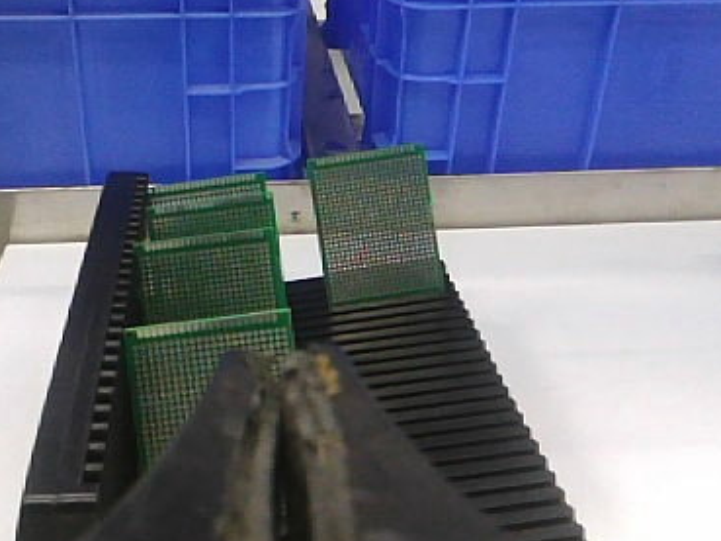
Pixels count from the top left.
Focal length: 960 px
lens-to-spot at pixel [493, 96] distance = 604 millimeters
depth excess of the spot at pixel [655, 194] over the spot at pixel [565, 440] = 212 millimeters
the spot at pixel [264, 94] z-depth = 576 millimeters
depth to the spot at pixel [505, 77] = 594 millimeters
the spot at pixel [63, 28] distance from viewpoint = 528 millimeters
